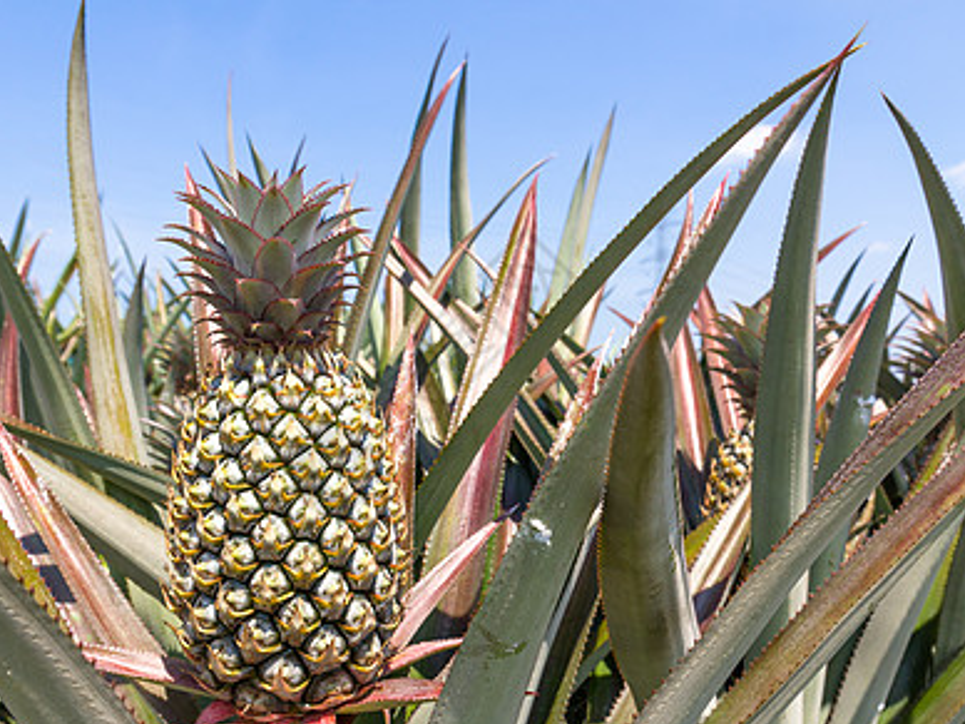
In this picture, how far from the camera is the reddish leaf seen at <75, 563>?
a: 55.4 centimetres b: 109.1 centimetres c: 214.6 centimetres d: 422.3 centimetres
a: 55.4 centimetres
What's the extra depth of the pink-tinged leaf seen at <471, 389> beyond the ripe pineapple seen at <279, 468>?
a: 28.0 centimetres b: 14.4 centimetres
b: 14.4 centimetres
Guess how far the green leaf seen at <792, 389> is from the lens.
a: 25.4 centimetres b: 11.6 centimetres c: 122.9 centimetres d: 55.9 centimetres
d: 55.9 centimetres
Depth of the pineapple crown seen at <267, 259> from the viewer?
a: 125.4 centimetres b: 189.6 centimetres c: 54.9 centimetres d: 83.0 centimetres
c: 54.9 centimetres
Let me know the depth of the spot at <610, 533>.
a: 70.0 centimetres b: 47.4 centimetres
b: 47.4 centimetres
